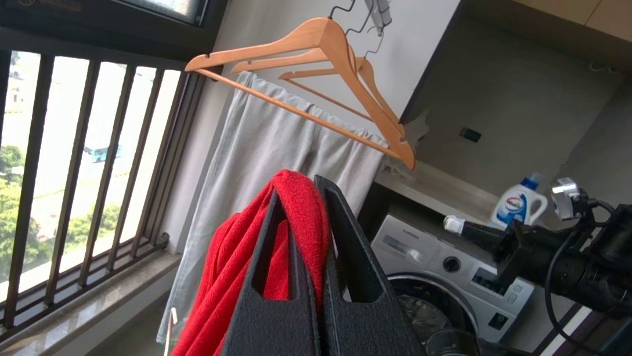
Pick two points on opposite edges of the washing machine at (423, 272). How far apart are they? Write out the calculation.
Real size ≈ 59.0 cm
Edges: (376, 236), (504, 334)
Size in pixels = √((504 − 376)² + (334 − 236)²) = 161 px
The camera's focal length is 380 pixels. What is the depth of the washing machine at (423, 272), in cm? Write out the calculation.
Depth = focal length × real size / size in pixels = 380 × 59.0 / 161 = 139.3 cm
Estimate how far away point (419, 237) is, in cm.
143.5
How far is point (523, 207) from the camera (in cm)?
143.1
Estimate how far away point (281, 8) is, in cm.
118.4
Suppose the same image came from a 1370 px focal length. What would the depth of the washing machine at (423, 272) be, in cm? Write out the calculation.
Depth = focal length × real size / size in pixels = 1370 × 59.0 / 161 = 502.0 cm
